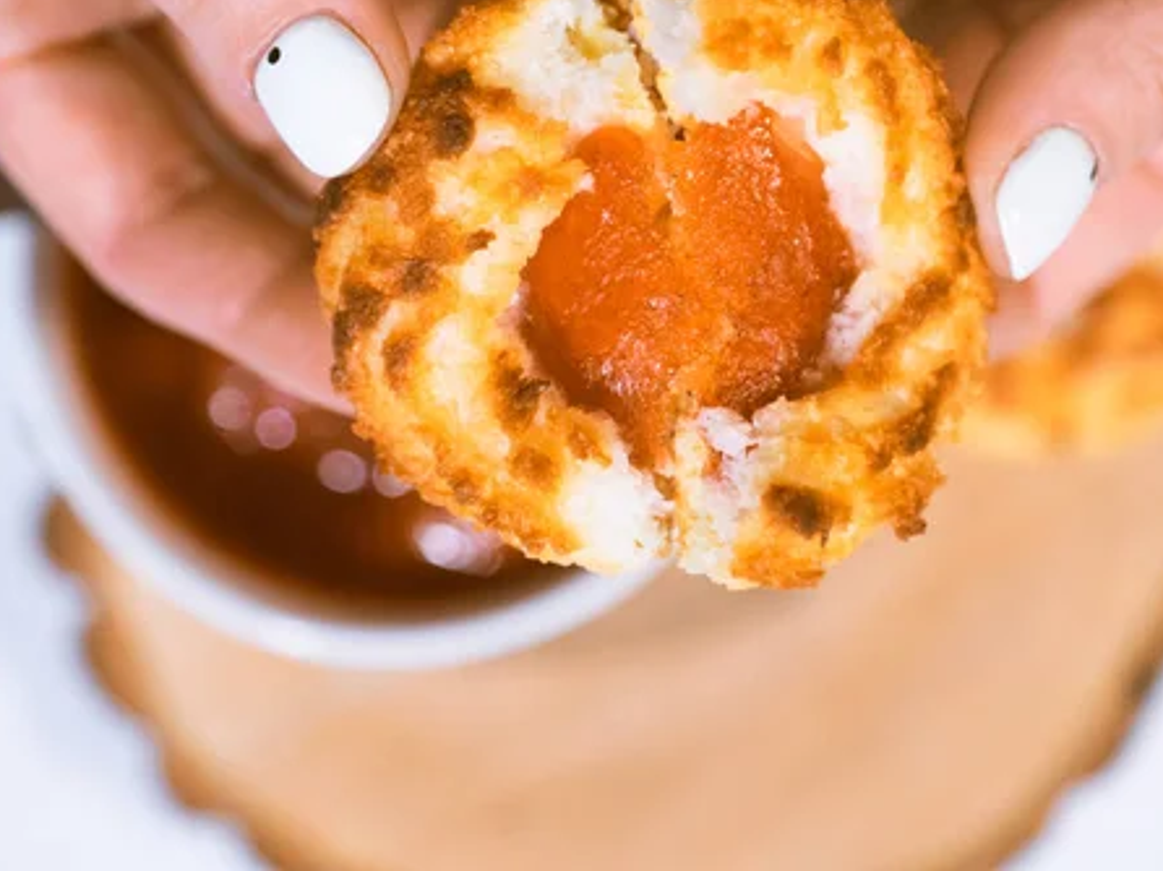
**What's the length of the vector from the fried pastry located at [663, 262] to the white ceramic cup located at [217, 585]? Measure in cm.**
7.5 centimeters

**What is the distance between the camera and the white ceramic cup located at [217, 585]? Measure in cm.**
26.2 centimeters

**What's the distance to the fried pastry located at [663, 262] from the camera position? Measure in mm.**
221 millimeters

